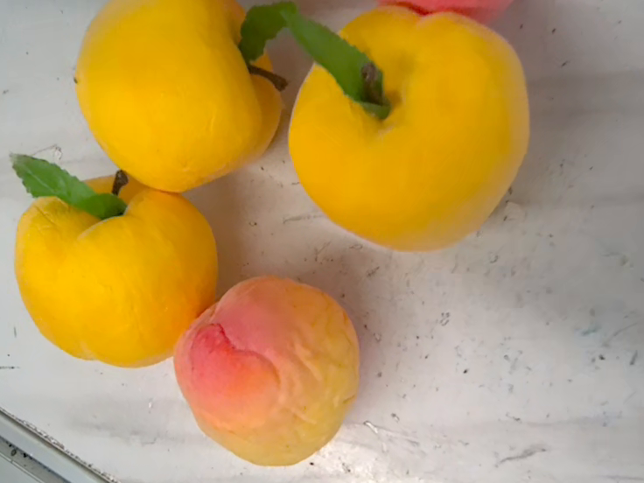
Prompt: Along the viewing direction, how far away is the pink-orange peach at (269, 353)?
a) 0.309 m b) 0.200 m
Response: b) 0.200 m

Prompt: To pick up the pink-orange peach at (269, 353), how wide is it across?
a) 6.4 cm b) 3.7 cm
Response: a) 6.4 cm

